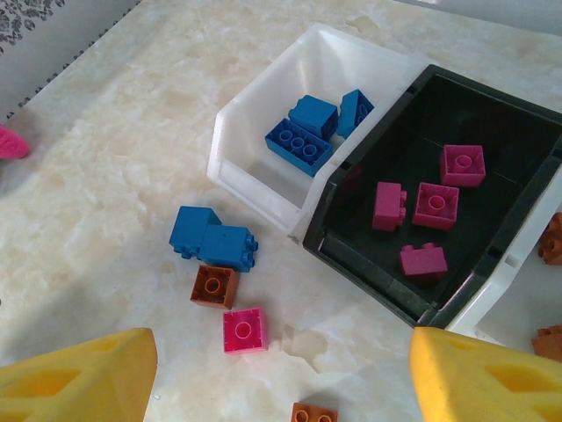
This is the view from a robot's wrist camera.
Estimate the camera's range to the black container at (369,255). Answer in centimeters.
Around 25.8 centimeters.
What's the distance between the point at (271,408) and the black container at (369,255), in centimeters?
Roughly 13.9 centimeters.
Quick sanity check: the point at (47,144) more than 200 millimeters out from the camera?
yes
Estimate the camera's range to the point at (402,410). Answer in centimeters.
The camera is 24.8 centimeters from the point at (402,410).
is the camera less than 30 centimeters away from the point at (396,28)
no
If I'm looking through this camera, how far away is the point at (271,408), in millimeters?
263 millimeters, roughly.
